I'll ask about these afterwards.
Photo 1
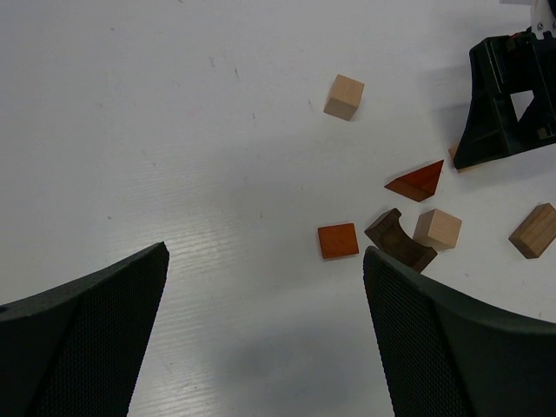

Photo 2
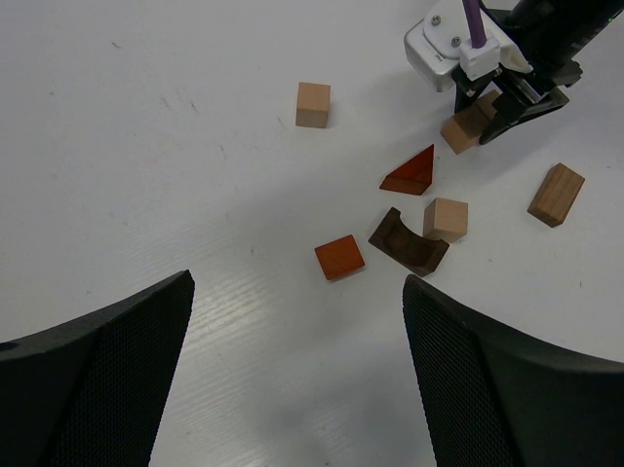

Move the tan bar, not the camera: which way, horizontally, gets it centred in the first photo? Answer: Left
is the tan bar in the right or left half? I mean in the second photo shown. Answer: Right
